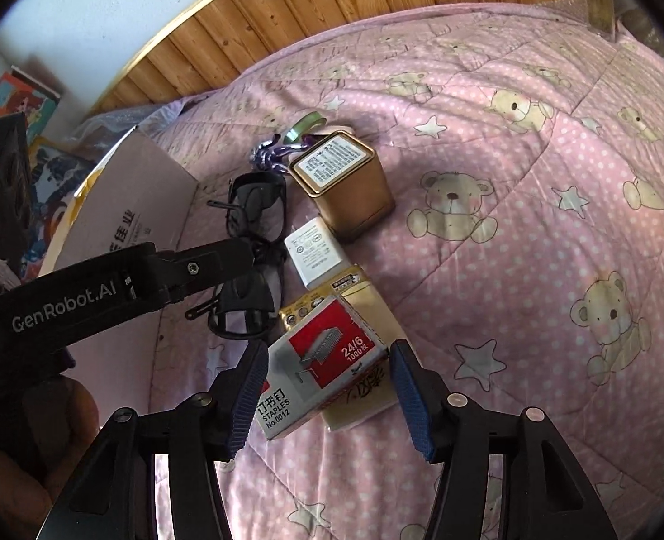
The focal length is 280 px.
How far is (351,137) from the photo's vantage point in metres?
0.164

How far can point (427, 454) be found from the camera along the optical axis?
0.206 feet

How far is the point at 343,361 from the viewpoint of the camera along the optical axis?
11.0 cm

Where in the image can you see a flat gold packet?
(365,308)

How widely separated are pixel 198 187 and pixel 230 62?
0.402m

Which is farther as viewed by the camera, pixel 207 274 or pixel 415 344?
pixel 415 344

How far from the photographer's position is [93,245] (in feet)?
0.575

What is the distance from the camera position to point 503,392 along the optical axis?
4.35 inches

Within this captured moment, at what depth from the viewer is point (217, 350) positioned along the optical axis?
0.628 ft

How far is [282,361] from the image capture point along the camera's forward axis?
0.119 m

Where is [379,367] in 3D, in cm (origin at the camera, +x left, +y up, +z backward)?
(-2.2, -4.4, -11.9)

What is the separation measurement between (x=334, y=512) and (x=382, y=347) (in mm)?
105

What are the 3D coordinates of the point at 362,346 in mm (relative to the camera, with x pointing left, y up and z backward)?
(-13, -31, -110)

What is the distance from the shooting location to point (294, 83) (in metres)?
0.356

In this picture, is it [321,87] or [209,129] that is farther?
[209,129]

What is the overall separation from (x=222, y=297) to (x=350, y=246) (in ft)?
0.292

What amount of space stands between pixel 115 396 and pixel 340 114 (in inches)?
13.75

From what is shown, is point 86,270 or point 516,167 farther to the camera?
point 516,167
